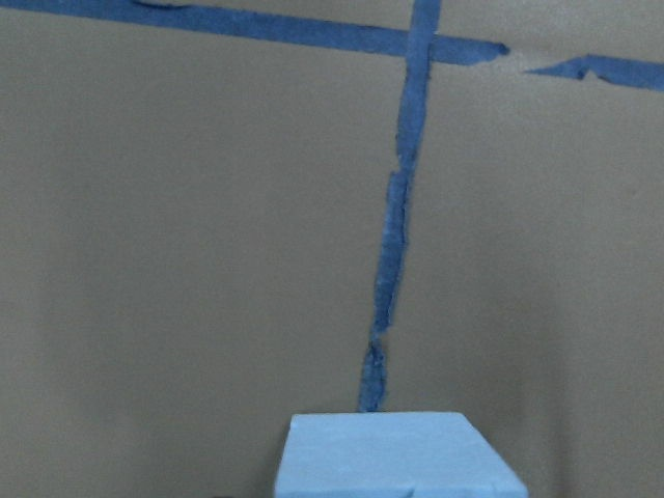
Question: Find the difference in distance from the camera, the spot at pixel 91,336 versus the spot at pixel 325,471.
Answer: 2 inches

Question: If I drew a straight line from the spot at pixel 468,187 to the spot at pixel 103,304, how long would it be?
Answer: 5 inches

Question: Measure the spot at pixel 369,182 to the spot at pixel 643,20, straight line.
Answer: 5 inches

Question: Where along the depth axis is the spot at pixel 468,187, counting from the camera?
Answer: 7 inches

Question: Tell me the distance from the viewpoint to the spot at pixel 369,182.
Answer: 7 inches

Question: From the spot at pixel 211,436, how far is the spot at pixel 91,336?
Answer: 2 inches

